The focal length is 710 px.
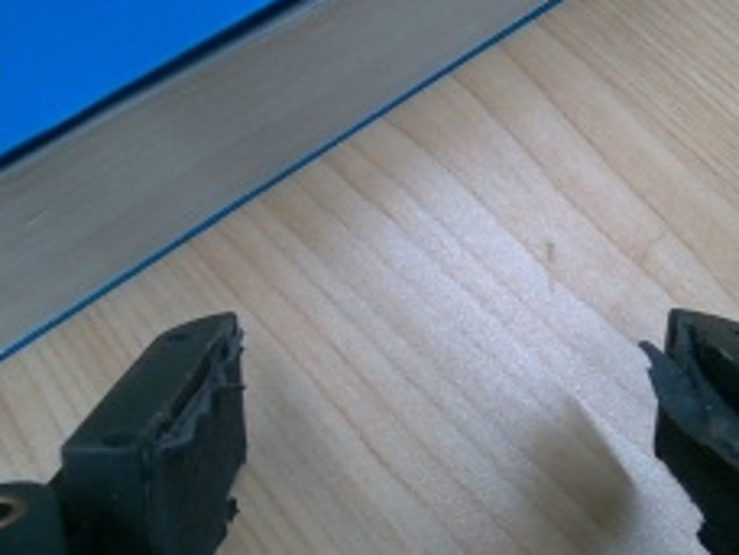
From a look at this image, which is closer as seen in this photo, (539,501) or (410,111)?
(539,501)

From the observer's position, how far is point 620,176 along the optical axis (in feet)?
0.440

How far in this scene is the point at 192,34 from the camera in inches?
3.56

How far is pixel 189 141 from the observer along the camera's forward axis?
0.102 meters

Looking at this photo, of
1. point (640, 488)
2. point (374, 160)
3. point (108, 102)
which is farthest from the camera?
point (374, 160)

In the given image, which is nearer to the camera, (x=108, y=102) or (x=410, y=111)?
(x=108, y=102)

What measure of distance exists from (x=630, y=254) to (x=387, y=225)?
0.045 m

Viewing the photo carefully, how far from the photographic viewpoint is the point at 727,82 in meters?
0.147

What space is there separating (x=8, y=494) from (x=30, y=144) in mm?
42

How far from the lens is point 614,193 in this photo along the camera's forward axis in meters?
0.132

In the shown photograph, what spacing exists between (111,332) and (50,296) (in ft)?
0.035

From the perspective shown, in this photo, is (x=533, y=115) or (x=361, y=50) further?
(x=533, y=115)

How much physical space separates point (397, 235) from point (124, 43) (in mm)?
54

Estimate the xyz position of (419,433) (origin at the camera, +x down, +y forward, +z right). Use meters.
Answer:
(0.024, 0.109, 0.008)

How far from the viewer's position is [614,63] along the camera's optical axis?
14.6cm

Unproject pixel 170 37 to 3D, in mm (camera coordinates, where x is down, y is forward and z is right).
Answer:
(-30, 90, -25)

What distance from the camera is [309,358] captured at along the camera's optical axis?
11.3 centimetres

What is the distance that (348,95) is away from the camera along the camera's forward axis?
122 millimetres

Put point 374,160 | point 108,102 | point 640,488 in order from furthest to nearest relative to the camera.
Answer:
point 374,160
point 640,488
point 108,102

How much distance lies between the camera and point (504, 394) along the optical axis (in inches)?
4.46

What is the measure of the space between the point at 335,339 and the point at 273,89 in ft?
0.130

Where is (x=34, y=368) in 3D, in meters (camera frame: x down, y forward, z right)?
(0.014, 0.109, -0.051)

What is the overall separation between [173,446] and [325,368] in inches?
1.87
